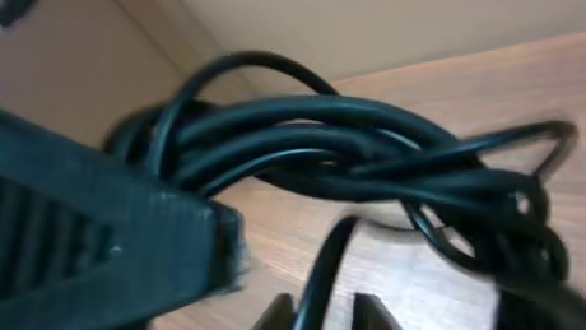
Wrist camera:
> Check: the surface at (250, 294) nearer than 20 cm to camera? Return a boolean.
false
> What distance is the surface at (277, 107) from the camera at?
~8.6 cm
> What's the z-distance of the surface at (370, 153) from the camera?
~8.1 cm
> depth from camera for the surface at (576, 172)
~31.6 cm
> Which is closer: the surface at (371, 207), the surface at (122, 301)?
the surface at (122, 301)
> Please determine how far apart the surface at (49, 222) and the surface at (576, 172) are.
~36.6 cm
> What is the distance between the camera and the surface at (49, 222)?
~6.6 cm
